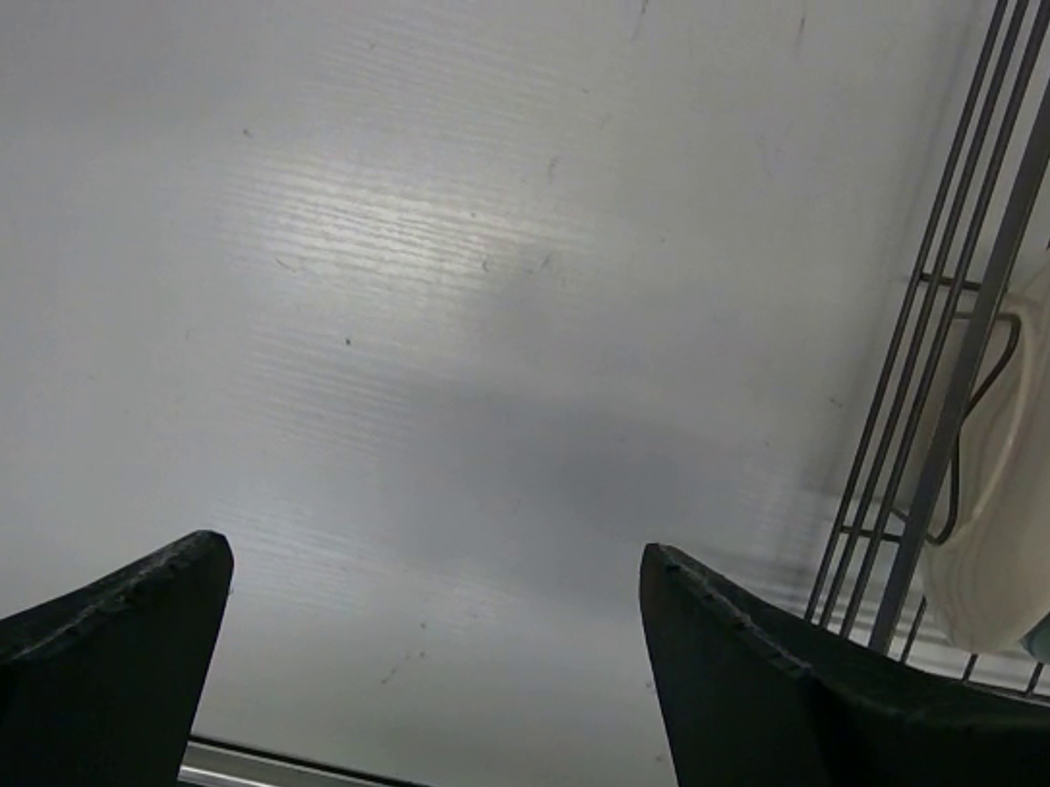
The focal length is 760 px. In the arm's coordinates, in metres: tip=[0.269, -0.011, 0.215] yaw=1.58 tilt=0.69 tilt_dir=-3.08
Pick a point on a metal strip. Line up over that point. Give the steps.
Metal strip: pixel (948, 420)
Going straight down, the gripper lands at: (468, 421)
Offset right in the picture ≈ 0.162 m
Offset up in the picture ≈ 0.016 m
Picture right, in the arm's axes = (cos(yaw), sin(yaw)) = (cos(1.58), sin(1.58)) = (-0.009, 1.000)
Picture up, in the arm's axes = (-sin(yaw), cos(yaw)) = (-1.000, -0.009)
Move = offset right * picture right + offset up * picture up = 0.162 * (-0.009, 1.000) + 0.016 * (-1.000, -0.009) = (-0.017, 0.162) m
Goal = tip + move = (0.269, -0.011) + (-0.017, 0.162) = (0.252, 0.151) m
Distance to move = sqrt((-0.017)^2 + 0.162^2) = 0.163 m
Lined up before moving (within 0.02 m)? 0.163 >= 0.02, so no
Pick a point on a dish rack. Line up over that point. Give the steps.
Dish rack: pixel (952, 275)
Going straight down, the gripper lands at: (468, 421)
Offset right in the picture ≈ 0.208 m
Offset up in the picture ≈ 0.067 m
Picture right, in the arm's axes = (cos(yaw), sin(yaw)) = (cos(1.58), sin(1.58)) = (-0.009, 1.000)
Picture up, in the arm's axes = (-sin(yaw), cos(yaw)) = (-1.000, -0.009)
Move = offset right * picture right + offset up * picture up = 0.208 * (-0.009, 1.000) + 0.067 * (-1.000, -0.009) = (-0.069, 0.207) m
Goal = tip + move = (0.269, -0.011) + (-0.069, 0.207) = (0.200, 0.196) m
Distance to move = sqrt((-0.069)^2 + 0.207^2) = 0.218 m
Lined up before moving (within 0.02 m)? 0.218 >= 0.02, so no
